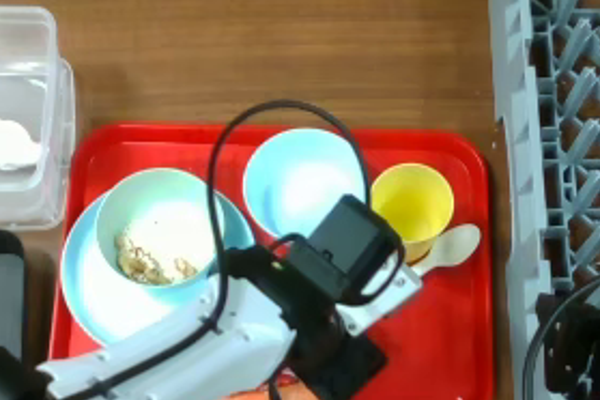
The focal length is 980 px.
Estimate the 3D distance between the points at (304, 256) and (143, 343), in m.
0.188
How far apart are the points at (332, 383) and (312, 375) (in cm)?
1.8
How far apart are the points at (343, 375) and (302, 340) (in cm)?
16.4
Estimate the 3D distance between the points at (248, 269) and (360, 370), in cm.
20.1
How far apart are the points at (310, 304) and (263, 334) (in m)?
0.053
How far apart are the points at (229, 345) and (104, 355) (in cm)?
8.0
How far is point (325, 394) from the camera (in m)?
0.789
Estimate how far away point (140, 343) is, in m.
0.525
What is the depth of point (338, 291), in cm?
67.7
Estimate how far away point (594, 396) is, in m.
0.651
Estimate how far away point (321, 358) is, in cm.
74.9
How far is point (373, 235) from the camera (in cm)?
67.8
